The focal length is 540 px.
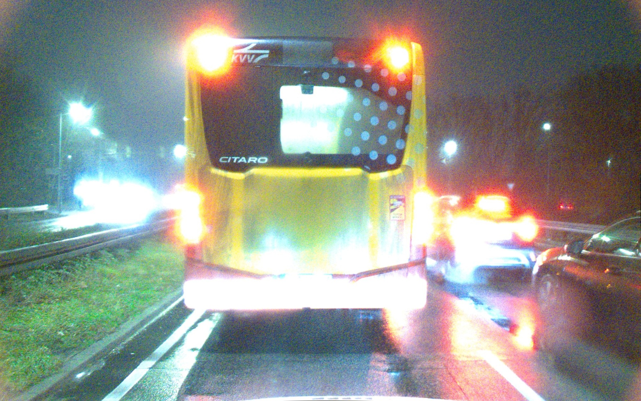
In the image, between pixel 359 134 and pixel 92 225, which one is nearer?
pixel 359 134

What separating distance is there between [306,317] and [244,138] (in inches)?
70.3

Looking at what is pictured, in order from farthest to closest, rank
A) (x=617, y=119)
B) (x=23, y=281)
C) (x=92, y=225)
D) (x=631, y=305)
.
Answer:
(x=617, y=119) → (x=92, y=225) → (x=23, y=281) → (x=631, y=305)

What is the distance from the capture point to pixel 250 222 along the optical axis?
17.5 ft

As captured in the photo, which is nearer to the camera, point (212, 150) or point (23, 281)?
point (212, 150)

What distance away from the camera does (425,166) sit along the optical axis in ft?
17.9

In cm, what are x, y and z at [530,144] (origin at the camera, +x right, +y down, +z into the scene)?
(1463, -358, 3841)

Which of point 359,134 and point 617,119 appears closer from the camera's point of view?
point 359,134

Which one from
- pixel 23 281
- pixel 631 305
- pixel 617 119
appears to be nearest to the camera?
pixel 631 305

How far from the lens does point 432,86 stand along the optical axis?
5489mm

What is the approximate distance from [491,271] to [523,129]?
30.5m

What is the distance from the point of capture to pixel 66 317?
601 centimetres

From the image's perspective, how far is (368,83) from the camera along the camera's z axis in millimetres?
5434

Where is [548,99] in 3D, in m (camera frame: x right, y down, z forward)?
(18.73, -7.84, 45.40)

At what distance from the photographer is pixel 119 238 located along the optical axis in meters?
10.9

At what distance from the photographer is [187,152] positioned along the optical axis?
5.41m

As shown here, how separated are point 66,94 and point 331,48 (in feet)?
185

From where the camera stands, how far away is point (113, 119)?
65.1 metres

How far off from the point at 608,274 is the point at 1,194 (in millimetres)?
35260

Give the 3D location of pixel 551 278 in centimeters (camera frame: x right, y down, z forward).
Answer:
(281, 97, 674)

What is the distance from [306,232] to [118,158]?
2623 inches

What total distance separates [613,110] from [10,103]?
41075 millimetres

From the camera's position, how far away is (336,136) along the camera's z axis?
5.38 metres
